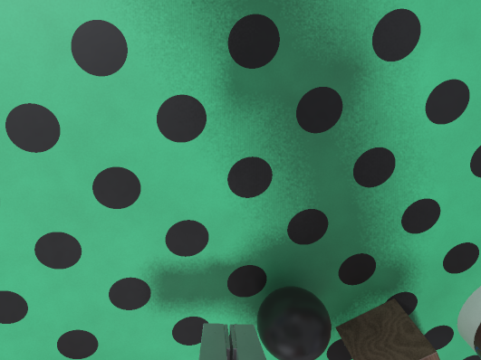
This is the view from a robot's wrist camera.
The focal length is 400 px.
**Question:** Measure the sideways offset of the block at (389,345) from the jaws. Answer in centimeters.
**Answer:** Probably 9.7 centimeters to the right.

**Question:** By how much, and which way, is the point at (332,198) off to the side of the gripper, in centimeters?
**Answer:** Looks like 6.0 centimeters to the right.

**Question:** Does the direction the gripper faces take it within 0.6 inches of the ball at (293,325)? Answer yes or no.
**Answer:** no

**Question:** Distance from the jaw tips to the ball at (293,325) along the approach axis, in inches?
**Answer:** Around 1.5 inches forward.

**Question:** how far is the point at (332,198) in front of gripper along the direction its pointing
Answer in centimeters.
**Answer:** Looks like 6.0 centimeters.

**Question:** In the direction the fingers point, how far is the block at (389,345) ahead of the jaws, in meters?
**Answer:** About 0.059 meters, forward only.

